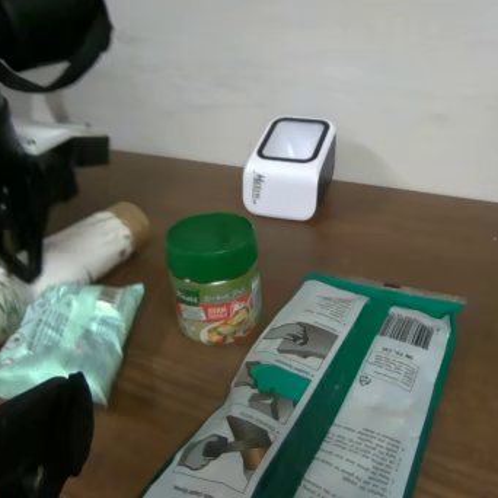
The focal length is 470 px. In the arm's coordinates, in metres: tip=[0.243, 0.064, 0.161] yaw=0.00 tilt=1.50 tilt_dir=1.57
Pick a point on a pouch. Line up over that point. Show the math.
Pouch: at (61, 340)
Spot straight below the gripper: below the picture
Offset right in the picture ≈ -0.173 m
Offset up in the picture ≈ 0.180 m
Picture right, in the arm's axes = (cos(yaw), sin(yaw)) = (cos(0.00), sin(0.00)) = (1.000, 0.000)
Picture up, in the arm's axes = (-sin(yaw), cos(yaw)) = (0.000, 1.000)
Move = offset right × picture right + offset up × picture up = -0.173 × (1.000, 0.000) + 0.180 × (0.000, 1.000) = (-0.173, 0.180) m
New position = tip + move = (0.243, 0.064) + (-0.173, 0.180) = (0.070, 0.244) m
Distance to move = √((-0.173)² + 0.180²) = 0.250 m
Already lined up (within 0.02 m)? 0.250 ≥ 0.02, so no
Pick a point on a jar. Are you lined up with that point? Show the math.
Jar: at (211, 278)
Spot straight below the gripper: below the picture
Offset right in the picture ≈ -0.072 m
Offset up in the picture ≈ 0.209 m
Picture right, in the arm's axes = (cos(yaw), sin(yaw)) = (cos(0.00), sin(0.00)) = (1.000, 0.000)
Picture up, in the arm's axes = (-sin(yaw), cos(yaw)) = (0.000, 1.000)
Move = offset right × picture right + offset up × picture up = -0.072 × (1.000, 0.000) + 0.209 × (0.000, 1.000) = (-0.072, 0.209) m
New position = tip + move = (0.243, 0.064) + (-0.072, 0.209) = (0.171, 0.273) m
Distance to move = √((-0.072)² + 0.209²) = 0.221 m
Lined up (within 0.02 m)? 0.221 ≥ 0.02, so no
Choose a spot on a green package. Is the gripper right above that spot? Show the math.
Green package: at (331, 398)
Spot straight below the gripper: below the picture
Offset right in the picture ≈ 0.010 m
Offset up in the picture ≈ 0.147 m
Picture right, in the arm's axes = (cos(yaw), sin(yaw)) = (cos(0.00), sin(0.00)) = (1.000, 0.000)
Picture up, in the arm's axes = (-sin(yaw), cos(yaw)) = (0.000, 1.000)
Move = offset right × picture right + offset up × picture up = 0.010 × (1.000, 0.000) + 0.147 × (0.000, 1.000) = (0.010, 0.147) m
New position = tip + move = (0.243, 0.064) + (0.010, 0.147) = (0.253, 0.211) m
Distance to move = √(0.010² + 0.147²) = 0.147 m
Lined up (within 0.02 m)? 0.147 ≥ 0.02, so no
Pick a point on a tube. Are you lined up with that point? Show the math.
Tube: at (70, 251)
Spot straight below the gripper: below the picture
Offset right in the picture ≈ -0.200 m
Offset up in the picture ≈ 0.264 m
Picture right, in the arm's axes = (cos(yaw), sin(yaw)) = (cos(0.00), sin(0.00)) = (1.000, 0.000)
Picture up, in the arm's axes = (-sin(yaw), cos(yaw)) = (0.000, 1.000)
Move = offset right × picture right + offset up × picture up = -0.200 × (1.000, 0.000) + 0.264 × (0.000, 1.000) = (-0.200, 0.264) m
New position = tip + move = (0.243, 0.064) + (-0.200, 0.264) = (0.043, 0.328) m
Distance to move = √((-0.200)² + 0.264²) = 0.331 m
Lined up (within 0.02 m)? 0.331 ≥ 0.02, so no
